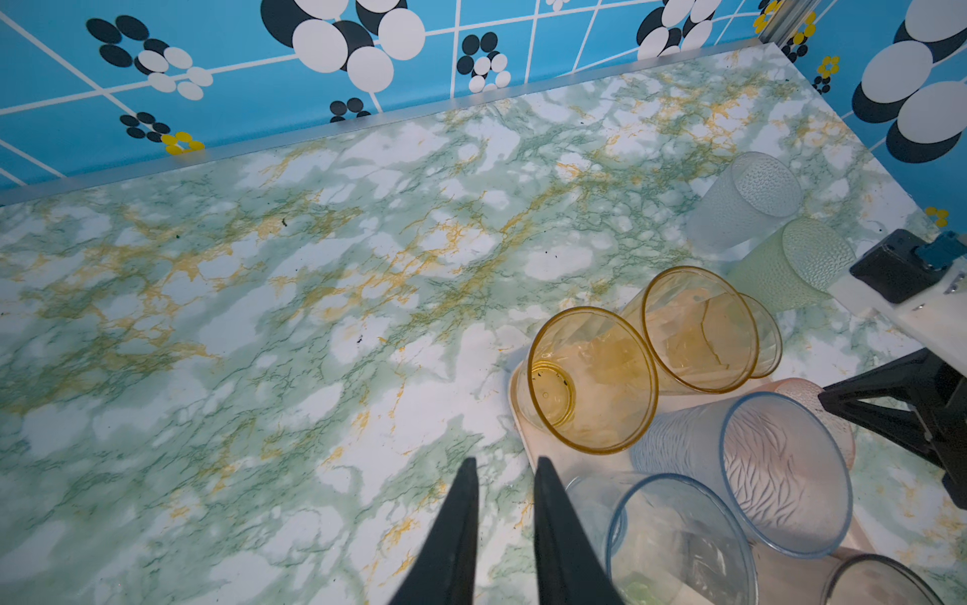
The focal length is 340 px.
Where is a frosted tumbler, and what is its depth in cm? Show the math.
Pixel: (748, 204)
Opposite edges: (715, 181), (767, 233)
Size in pixels = √((767 - 715)² + (233 - 181)²) = 74 px
True size ≈ 7.2 cm
Distance = focal length × true size / size in pixels = 340 × 7.2 / 74 = 33.1 cm
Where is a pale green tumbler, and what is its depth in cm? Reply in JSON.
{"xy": [790, 262], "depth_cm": 31.2}
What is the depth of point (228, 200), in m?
0.380
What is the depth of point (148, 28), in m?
0.320
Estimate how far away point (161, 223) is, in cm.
36.2
